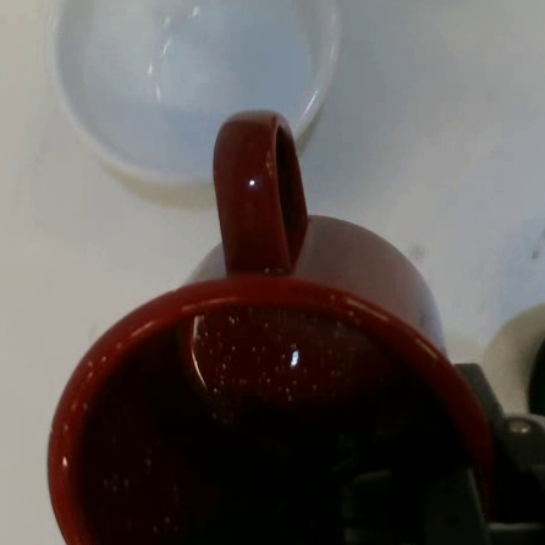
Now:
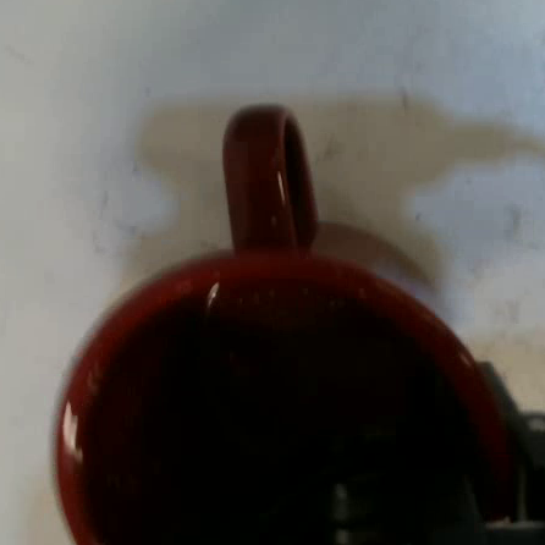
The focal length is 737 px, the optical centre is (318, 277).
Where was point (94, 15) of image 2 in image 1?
[171, 233]
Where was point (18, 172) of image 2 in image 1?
[121, 315]
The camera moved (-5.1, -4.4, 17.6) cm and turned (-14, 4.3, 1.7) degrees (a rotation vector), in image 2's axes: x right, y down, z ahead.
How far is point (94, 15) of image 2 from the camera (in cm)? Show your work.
Same point in image 1: (171, 233)
Lens distortion: small
With the camera's turn undone = (171, 233) rotated by (14, -4.3, -1.7) degrees = (100, 49)
Parallax in y = 49 - 15 = 34 px
Pixels from centre = 49 - 277 = -228 px
Depth = (focal length * move down - pixels from centre * move ahead) / parallax = (737 * (-4.4) - (-228) * 17.6) / 34 = (-3242.8 - (-4012.8)) / 34 = 770 / 34 = 22.6 cm
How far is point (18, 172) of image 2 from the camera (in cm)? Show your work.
Same point in image 1: (121, 315)
Lens distortion: small
With the camera's turn undone = (121, 315) rotated by (14, -4.3, -1.7) degrees = (55, 139)
Parallax in x = 55 - 18 = 37 px
Pixels from centre = 55 - 318 = -263 px
Depth = (focal length * move right - pixels from centre * move ahead) / parallax = (737 * (-5.1) - (-263) * 17.6) / 37 = (-3758.7 - (-4628.8)) / 37 = 870.1 / 37 = 23.5 cm
